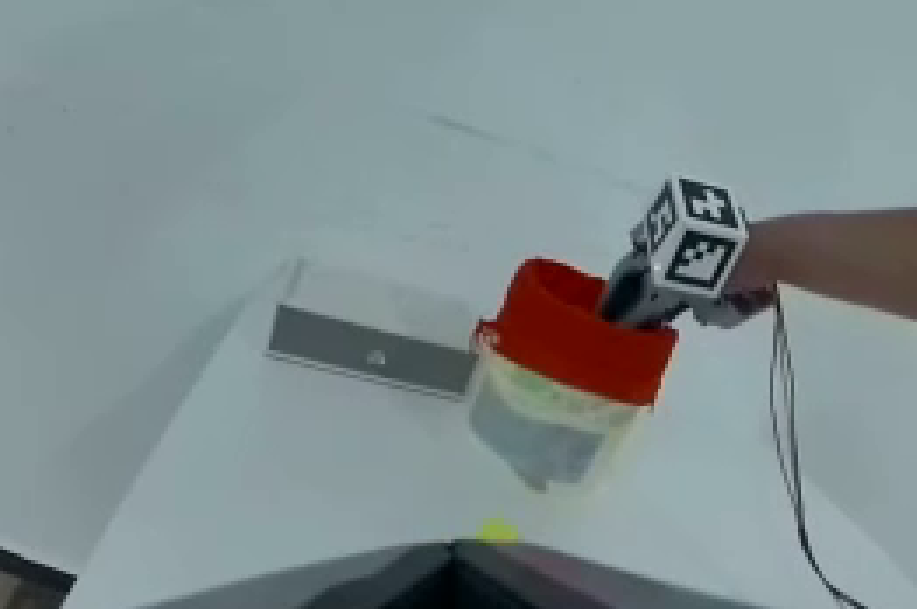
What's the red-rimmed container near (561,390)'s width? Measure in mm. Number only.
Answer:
176
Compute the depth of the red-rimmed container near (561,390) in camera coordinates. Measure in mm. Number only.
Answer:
466
